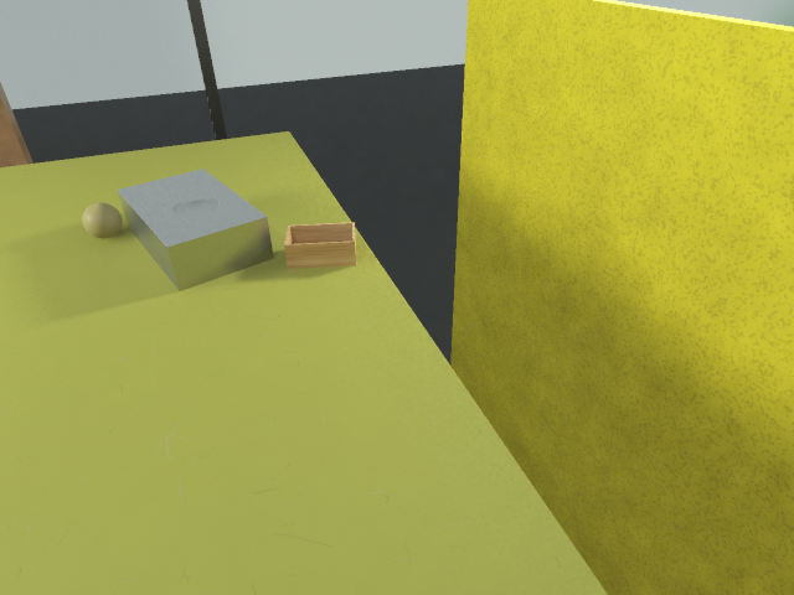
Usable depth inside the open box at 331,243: 1.0 inches
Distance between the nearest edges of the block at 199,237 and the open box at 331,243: 0.6 inches
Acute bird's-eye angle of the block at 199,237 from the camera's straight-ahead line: 37°
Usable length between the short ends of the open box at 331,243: 2.6 inches
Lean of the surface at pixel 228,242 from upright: 0°
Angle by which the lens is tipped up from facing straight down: 56°
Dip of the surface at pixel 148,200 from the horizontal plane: 0°
